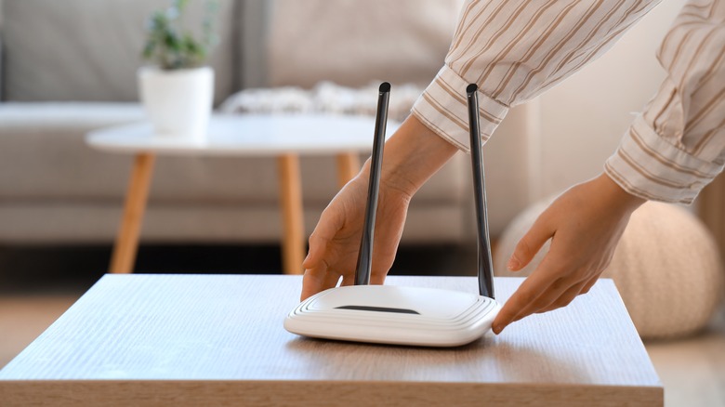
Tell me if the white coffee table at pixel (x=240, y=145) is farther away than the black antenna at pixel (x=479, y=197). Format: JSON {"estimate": true}
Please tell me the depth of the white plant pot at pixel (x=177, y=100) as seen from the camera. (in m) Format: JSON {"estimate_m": 2.458}
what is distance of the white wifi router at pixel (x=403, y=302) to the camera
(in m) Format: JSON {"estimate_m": 1.348}
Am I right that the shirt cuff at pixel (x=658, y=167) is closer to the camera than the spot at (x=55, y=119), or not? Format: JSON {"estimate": true}
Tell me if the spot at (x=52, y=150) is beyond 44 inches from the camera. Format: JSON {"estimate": true}
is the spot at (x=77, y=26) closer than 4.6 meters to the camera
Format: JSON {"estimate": true}
